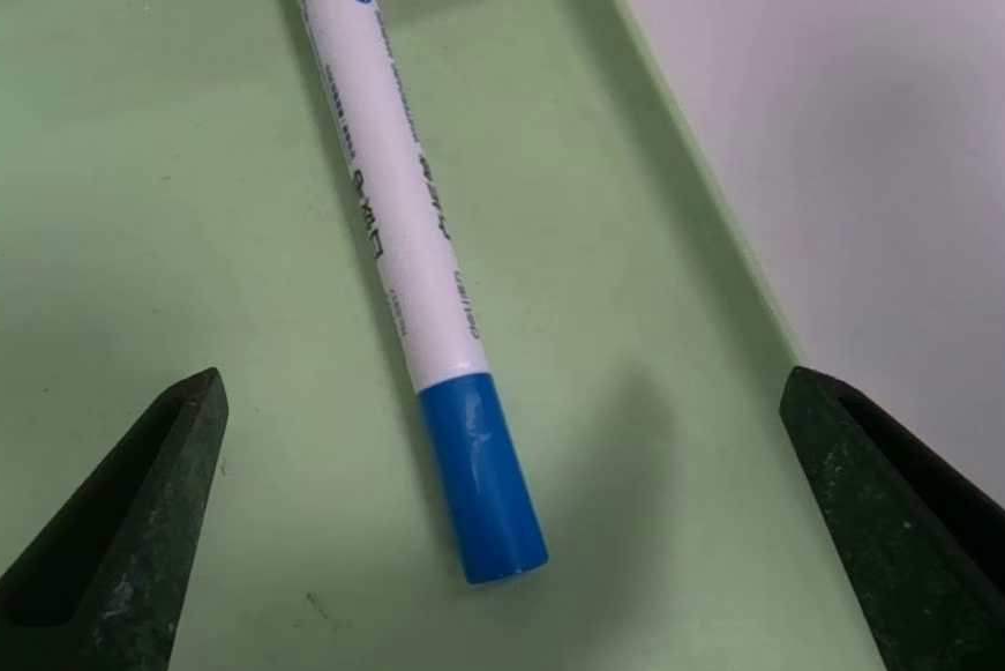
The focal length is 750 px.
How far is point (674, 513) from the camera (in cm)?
15.2
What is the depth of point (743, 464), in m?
0.15
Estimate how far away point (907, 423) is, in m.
0.16
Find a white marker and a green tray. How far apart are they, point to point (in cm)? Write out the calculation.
White marker: at (501, 544), depth ≈ 13.5 cm
Green tray: at (35, 203), depth ≈ 15.3 cm
Gap in the image plane ≈ 11.6 cm
Depth gap = 15.3 - 13.5 = 1.8 cm
Distance = √(gap in the image plane² + depth gap²) = √(11.6² + 1.8²) = 11.7 cm
